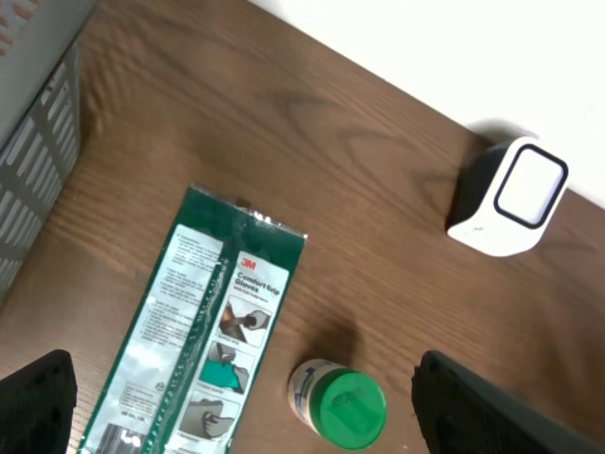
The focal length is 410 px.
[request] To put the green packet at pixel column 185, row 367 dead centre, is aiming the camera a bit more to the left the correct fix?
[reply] Yes
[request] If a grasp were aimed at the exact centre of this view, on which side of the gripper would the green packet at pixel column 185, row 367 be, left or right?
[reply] Left
